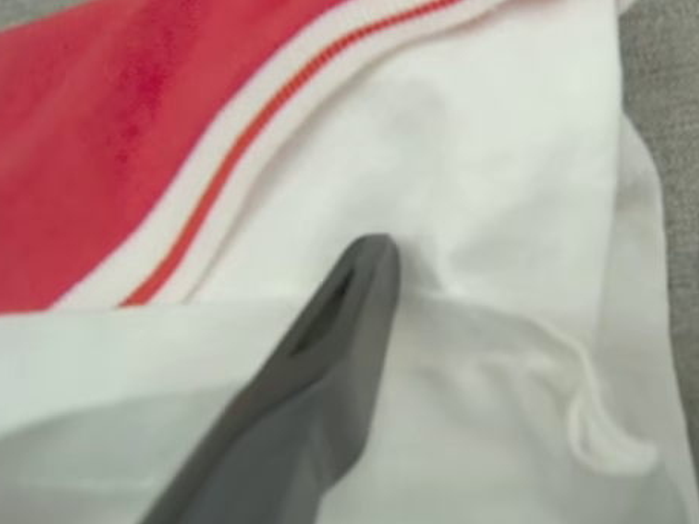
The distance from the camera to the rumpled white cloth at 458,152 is 10.5 centimeters.
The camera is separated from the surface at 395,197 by 11.1 centimeters.
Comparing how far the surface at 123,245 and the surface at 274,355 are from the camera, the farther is the surface at 123,245.
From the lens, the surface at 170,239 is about 12.3 centimeters away.
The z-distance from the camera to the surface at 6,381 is 12.1 centimeters.
